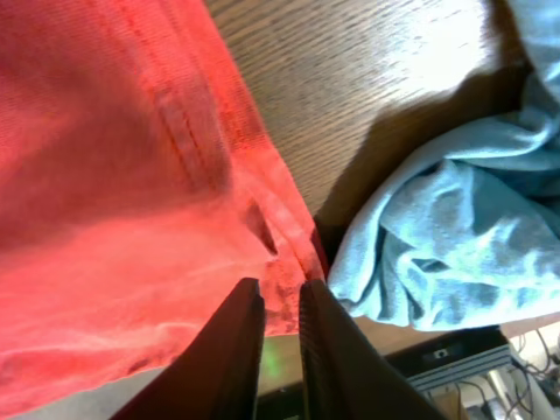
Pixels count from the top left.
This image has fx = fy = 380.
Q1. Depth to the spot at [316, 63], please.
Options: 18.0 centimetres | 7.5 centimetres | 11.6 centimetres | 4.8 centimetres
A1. 11.6 centimetres

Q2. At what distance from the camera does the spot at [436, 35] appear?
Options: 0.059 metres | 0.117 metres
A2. 0.117 metres

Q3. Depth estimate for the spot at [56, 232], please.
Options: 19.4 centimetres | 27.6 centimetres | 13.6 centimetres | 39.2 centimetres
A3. 13.6 centimetres

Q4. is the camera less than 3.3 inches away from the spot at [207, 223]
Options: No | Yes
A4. No

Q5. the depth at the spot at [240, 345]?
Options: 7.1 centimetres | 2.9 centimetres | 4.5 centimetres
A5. 7.1 centimetres

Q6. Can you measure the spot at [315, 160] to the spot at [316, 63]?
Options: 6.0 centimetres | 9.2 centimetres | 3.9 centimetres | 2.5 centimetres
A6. 3.9 centimetres

